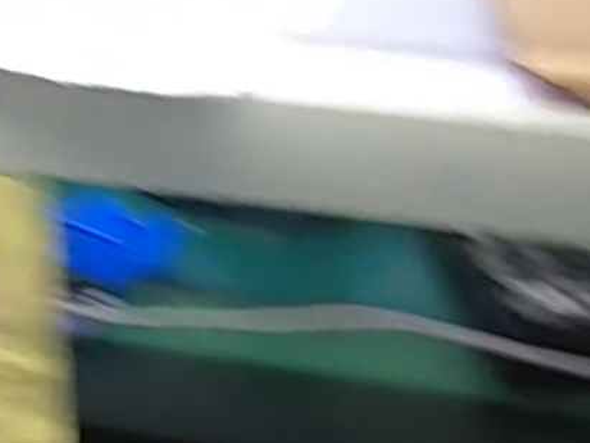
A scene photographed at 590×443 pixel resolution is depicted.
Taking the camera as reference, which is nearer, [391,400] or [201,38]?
[201,38]

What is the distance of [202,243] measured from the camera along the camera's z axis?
122.9 cm

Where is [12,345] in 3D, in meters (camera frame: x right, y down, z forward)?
(-0.145, 0.064, 0.453)

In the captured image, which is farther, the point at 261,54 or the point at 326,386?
the point at 326,386

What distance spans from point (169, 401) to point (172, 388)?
0.02 meters

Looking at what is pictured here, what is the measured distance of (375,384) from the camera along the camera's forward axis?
3.890ft

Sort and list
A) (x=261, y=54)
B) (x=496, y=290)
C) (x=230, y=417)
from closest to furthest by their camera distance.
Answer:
(x=261, y=54), (x=496, y=290), (x=230, y=417)

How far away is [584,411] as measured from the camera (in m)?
1.17

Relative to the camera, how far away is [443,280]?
116.2 centimetres

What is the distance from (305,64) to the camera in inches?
17.56

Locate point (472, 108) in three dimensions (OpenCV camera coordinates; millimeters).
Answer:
(77, -49, 404)

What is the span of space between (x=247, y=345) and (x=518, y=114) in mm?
803

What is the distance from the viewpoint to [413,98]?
1.344 feet

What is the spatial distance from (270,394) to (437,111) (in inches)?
34.46

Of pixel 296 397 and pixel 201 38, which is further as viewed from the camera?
pixel 296 397

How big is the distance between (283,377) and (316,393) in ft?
0.16

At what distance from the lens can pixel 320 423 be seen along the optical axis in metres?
1.24

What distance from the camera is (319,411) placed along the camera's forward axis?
4.031 feet

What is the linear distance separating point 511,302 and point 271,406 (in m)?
0.35

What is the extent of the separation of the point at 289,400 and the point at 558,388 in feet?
1.13

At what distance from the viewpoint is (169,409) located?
1.22 metres

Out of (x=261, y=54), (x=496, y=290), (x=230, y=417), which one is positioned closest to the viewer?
(x=261, y=54)

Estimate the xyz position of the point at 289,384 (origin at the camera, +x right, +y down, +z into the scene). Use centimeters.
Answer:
(-0.8, 21.8, 121.0)
